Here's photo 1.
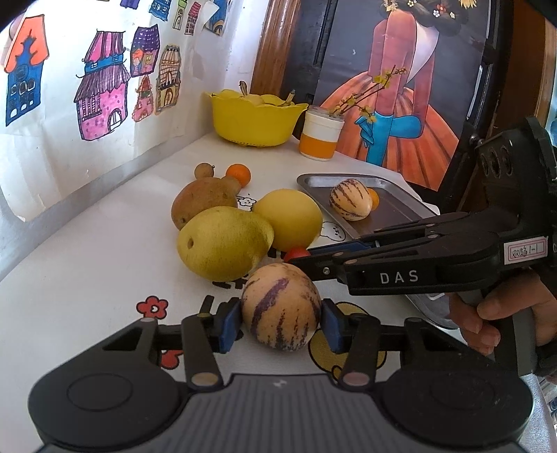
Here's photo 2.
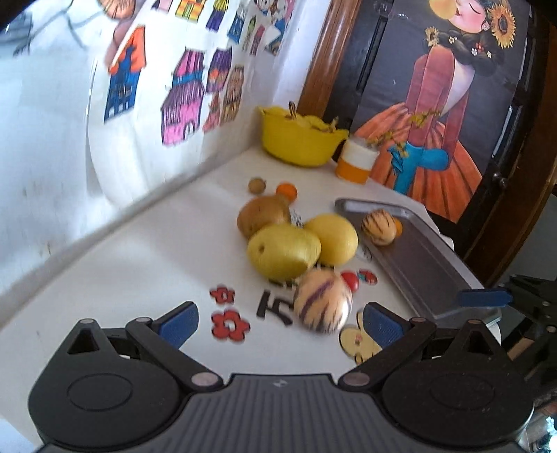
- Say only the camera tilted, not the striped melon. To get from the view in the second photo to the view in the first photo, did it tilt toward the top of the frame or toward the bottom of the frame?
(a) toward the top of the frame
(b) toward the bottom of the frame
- b
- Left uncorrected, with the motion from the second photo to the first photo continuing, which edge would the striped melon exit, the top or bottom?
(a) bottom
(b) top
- b
